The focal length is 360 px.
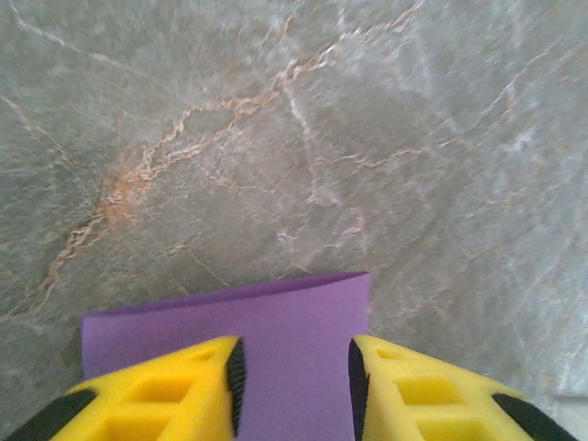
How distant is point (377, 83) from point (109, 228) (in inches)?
4.31

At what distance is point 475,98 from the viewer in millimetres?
176

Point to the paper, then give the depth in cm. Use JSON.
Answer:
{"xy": [276, 313], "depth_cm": 12.5}

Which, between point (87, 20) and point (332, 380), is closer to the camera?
point (87, 20)

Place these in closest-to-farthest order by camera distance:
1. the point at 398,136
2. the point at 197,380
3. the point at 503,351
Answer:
the point at 197,380 → the point at 398,136 → the point at 503,351

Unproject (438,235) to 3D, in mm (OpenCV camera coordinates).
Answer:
(70, 7, 170)

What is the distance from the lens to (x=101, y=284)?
97 millimetres

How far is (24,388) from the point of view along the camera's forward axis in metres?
0.090

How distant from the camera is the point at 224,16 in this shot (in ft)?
0.354

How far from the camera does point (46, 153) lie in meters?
0.088

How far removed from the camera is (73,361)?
0.095 metres

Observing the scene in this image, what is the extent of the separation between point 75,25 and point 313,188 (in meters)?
0.083

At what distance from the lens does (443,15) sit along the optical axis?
158 millimetres

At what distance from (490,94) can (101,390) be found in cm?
20.3

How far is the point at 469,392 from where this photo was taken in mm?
63

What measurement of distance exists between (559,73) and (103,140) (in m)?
0.255

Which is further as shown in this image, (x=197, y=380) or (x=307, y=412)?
(x=307, y=412)

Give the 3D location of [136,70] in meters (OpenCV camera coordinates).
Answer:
(-0.041, -0.041, 0.097)
